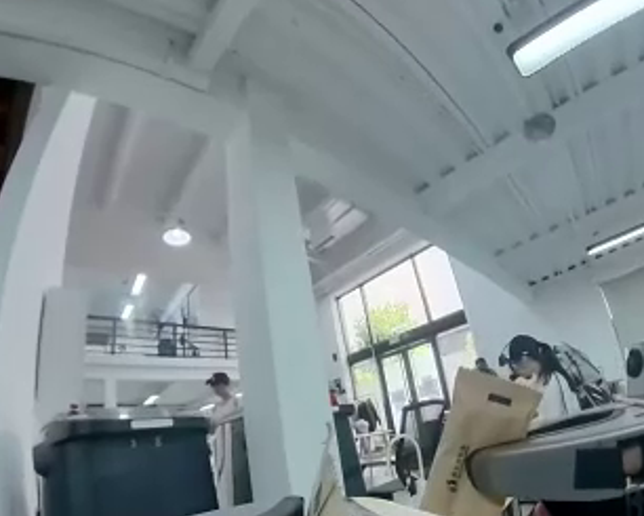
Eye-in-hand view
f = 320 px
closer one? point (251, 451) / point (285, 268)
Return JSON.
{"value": "point (251, 451)"}
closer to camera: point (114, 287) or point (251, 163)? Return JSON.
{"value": "point (251, 163)"}
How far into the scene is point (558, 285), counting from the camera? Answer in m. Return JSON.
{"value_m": 4.82}
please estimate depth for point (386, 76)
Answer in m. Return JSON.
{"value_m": 1.75}
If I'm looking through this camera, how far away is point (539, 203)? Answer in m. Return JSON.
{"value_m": 3.03}
